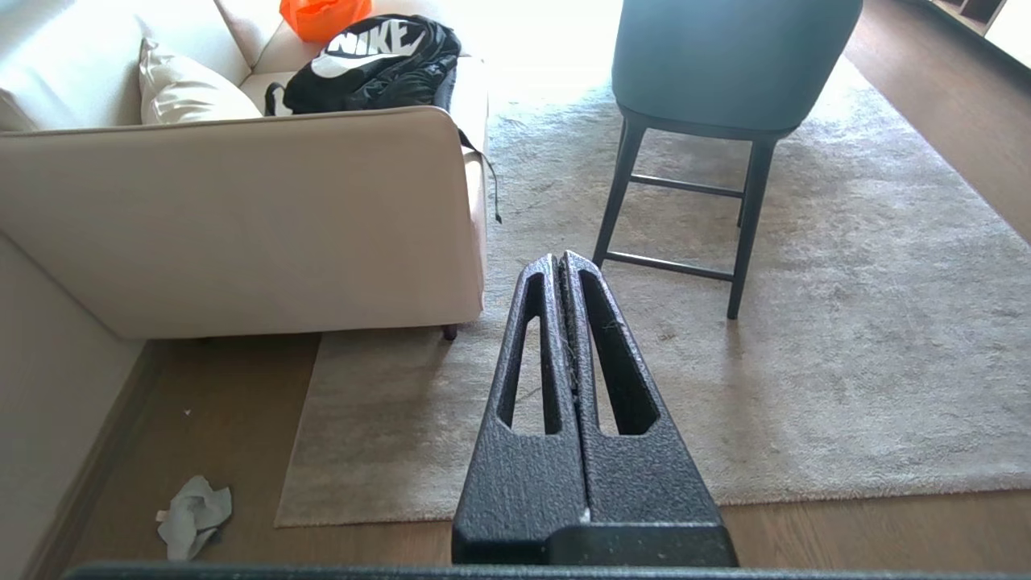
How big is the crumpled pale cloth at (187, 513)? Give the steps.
Actual size: about 11.0 cm
Edges: (172, 500), (212, 535)
Size in the image = sqrt((212 - 172)^2 + (535 - 500)^2) = 53 px
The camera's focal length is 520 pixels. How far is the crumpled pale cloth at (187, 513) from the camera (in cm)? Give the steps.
Depth = focal length * actual size / size in the image = 520 * 11.0 / 53 = 107.9 cm
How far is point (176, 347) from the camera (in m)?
1.34
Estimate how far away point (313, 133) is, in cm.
79.6
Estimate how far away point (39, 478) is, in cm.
98.7
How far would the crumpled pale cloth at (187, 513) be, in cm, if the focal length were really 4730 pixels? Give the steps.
Depth = focal length * actual size / size in the image = 4730 * 11.0 / 53 = 981.7 cm
